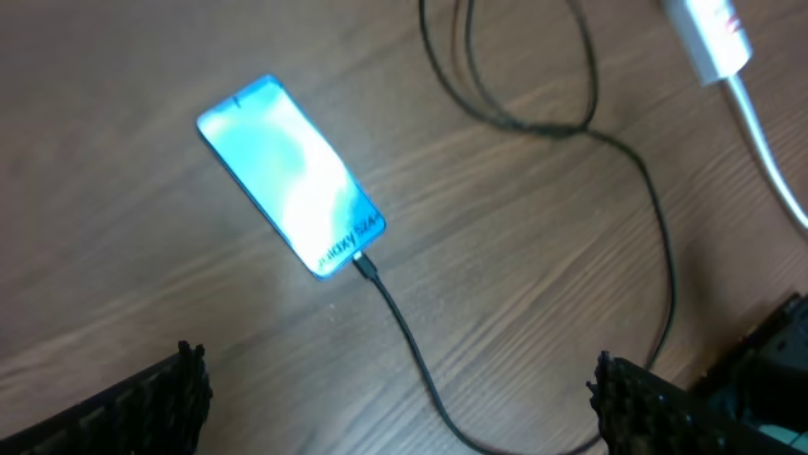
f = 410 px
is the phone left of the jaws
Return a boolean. true
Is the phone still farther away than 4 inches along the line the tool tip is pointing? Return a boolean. true
